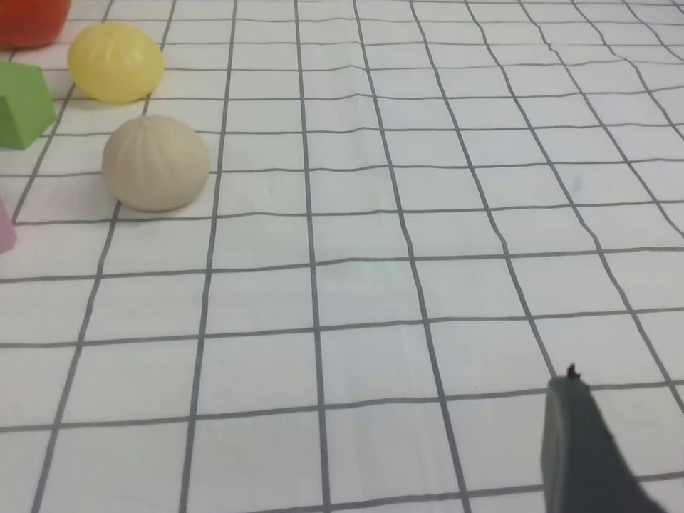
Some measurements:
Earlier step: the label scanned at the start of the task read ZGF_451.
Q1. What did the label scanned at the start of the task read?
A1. The label read ZGF_451.

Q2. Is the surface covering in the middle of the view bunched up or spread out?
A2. It is spread out mostly flat.

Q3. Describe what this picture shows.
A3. A white covering with a dark grid pattern is spread over a surface, with a few colourful objects and a beige rounded one at the upper left and a dark gripper tip at the lower right.

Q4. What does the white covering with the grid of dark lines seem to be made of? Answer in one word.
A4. Fabric

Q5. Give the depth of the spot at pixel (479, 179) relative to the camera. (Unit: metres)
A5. 0.364

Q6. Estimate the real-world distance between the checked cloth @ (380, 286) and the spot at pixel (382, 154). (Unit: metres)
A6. 0.111

